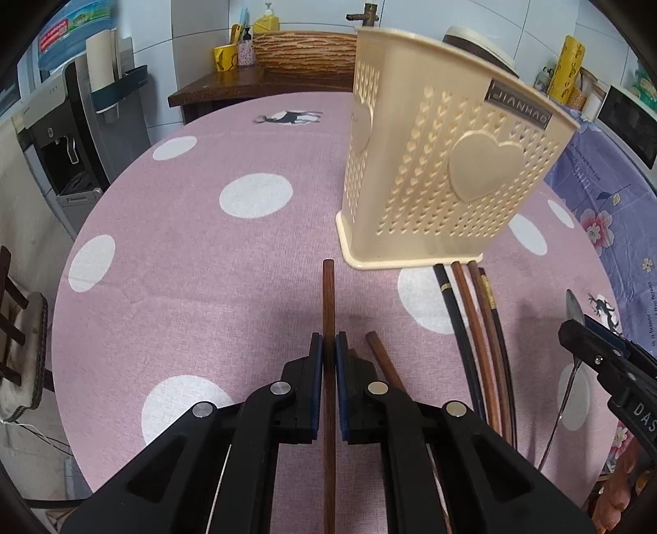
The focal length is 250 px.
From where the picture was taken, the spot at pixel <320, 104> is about 15.0in away.
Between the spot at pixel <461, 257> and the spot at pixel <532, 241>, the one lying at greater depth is the spot at pixel <532, 241>.
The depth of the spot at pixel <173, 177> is 9.3in.
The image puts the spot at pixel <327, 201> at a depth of 8.8in.
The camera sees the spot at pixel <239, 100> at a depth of 20.6in.
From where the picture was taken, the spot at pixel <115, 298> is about 5.9in away.
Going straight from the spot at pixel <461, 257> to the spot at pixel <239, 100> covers 26.0in.
